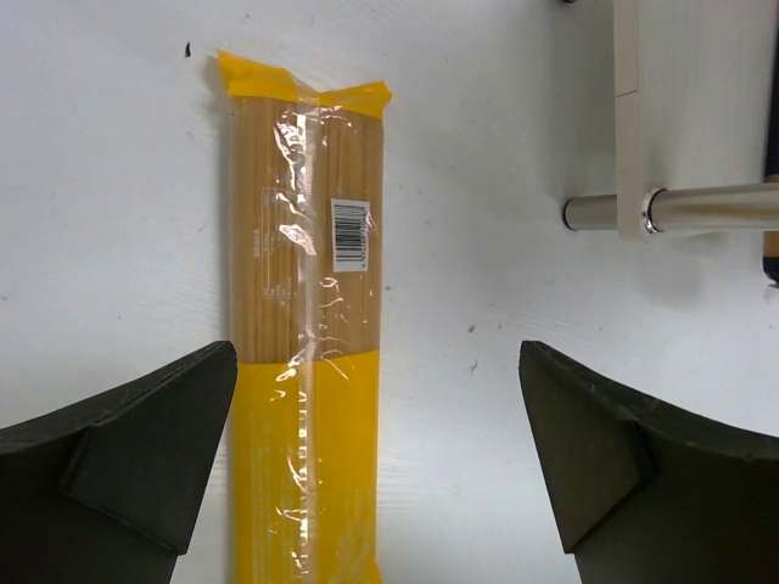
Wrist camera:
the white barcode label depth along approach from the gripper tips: 112 millimetres.
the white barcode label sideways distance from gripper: Left: 16 millimetres.
